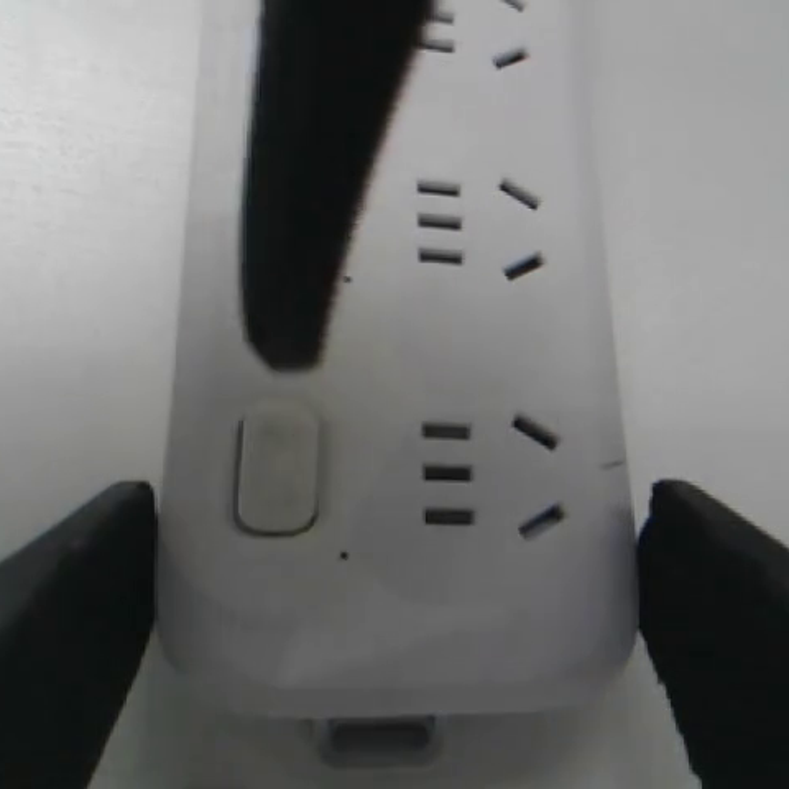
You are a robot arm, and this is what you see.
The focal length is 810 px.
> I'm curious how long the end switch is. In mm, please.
19 millimeters
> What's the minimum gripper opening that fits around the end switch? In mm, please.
12 millimeters
